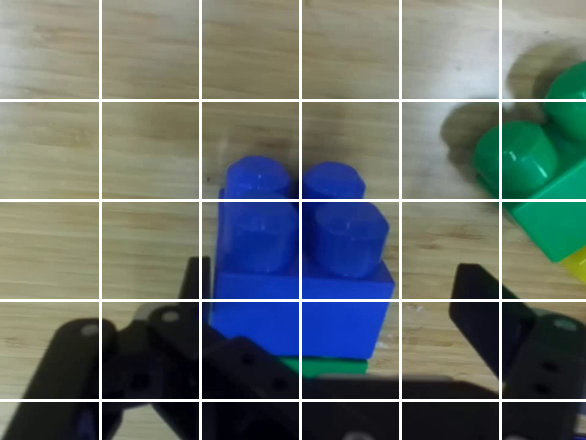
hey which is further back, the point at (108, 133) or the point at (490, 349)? Out of the point at (108, 133) and the point at (490, 349), the one further from the camera is the point at (108, 133).
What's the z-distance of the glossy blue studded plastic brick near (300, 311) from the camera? The glossy blue studded plastic brick near (300, 311) sits 162 mm from the camera.
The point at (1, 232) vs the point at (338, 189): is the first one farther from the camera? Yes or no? Yes.
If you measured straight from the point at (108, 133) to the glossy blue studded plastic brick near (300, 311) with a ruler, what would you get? The glossy blue studded plastic brick near (300, 311) lies at a distance from the point at (108, 133) of about 109 mm.
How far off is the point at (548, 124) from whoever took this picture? The distance from the camera to the point at (548, 124) is 196 mm.
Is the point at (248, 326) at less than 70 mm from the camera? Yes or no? No.
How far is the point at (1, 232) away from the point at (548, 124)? The point at (1, 232) and the point at (548, 124) sit about 248 mm from each other.
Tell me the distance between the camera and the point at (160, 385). The z-distance from the camera to the point at (160, 385) is 112 mm.
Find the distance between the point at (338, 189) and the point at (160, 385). The straight-line distance between the point at (338, 189) and the point at (160, 385) is 97 mm.
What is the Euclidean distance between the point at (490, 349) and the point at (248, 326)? Measured point to point, the point at (490, 349) and the point at (248, 326) are 79 mm apart.
